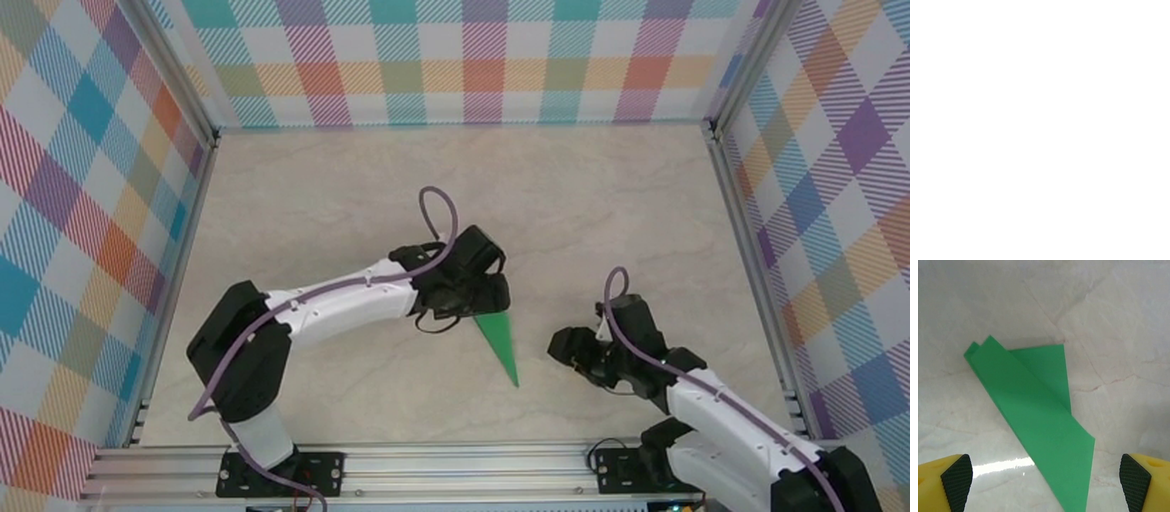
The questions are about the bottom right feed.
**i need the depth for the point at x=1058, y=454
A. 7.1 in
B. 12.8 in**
A.

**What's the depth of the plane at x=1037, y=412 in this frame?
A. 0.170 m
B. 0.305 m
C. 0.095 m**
A.

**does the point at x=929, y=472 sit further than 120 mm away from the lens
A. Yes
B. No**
B.

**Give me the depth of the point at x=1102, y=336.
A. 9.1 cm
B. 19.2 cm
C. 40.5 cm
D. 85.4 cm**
B.

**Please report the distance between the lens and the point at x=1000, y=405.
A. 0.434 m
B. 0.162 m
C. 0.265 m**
B.

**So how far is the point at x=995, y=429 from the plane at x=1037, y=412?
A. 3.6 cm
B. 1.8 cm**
A.

